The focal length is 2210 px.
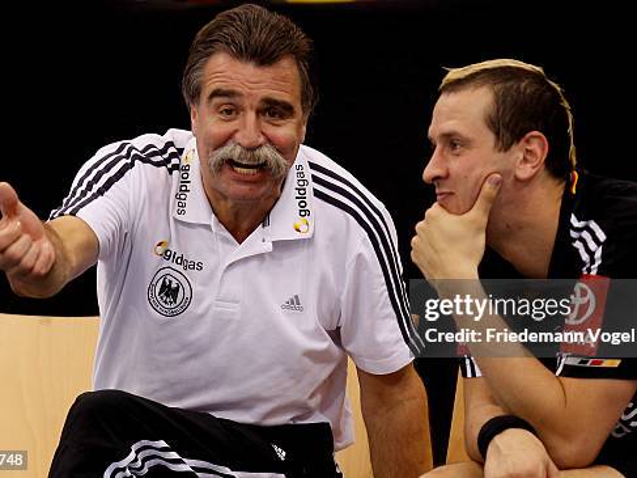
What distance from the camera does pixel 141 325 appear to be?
4433mm

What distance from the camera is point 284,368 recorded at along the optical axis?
438 centimetres

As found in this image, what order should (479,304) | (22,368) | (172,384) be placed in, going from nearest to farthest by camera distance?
(479,304) < (172,384) < (22,368)

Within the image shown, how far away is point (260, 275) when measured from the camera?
439cm

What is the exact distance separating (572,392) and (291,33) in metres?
1.14

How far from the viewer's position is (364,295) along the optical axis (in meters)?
4.44

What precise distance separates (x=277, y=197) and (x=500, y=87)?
2.03 feet

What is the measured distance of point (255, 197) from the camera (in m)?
4.33

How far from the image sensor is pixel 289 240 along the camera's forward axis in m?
4.43

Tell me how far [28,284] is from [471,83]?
0.99m

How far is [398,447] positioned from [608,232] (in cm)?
95

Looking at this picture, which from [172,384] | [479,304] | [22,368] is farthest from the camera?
[22,368]

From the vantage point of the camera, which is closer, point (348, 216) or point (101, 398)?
point (101, 398)

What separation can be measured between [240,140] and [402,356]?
60 centimetres

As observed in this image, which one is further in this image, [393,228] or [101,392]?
[393,228]

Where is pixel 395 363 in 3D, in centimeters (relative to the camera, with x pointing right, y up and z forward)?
(16, -25, 452)

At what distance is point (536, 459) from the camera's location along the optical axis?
349 cm

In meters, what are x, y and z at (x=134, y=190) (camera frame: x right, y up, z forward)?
(-0.37, 0.10, 4.40)

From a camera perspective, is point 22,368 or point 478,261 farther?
point 22,368

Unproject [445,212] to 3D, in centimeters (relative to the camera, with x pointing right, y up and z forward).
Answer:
(23, 5, 403)

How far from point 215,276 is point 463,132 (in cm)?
62

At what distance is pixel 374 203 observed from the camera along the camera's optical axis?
4.59m

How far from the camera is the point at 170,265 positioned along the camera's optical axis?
4389 millimetres
